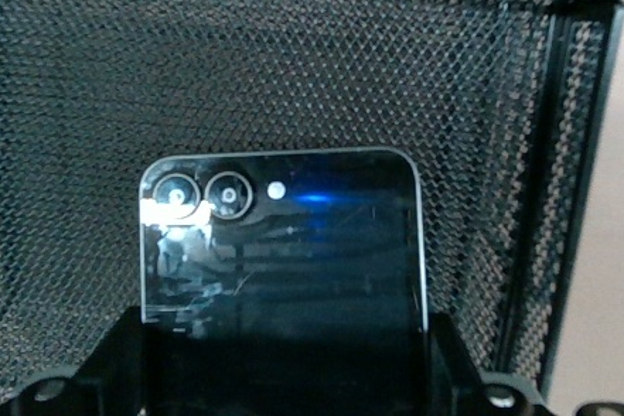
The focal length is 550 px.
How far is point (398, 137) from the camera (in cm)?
28.7
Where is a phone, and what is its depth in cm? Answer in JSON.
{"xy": [285, 296], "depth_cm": 14.4}
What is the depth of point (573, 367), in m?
0.318
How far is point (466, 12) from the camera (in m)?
0.269
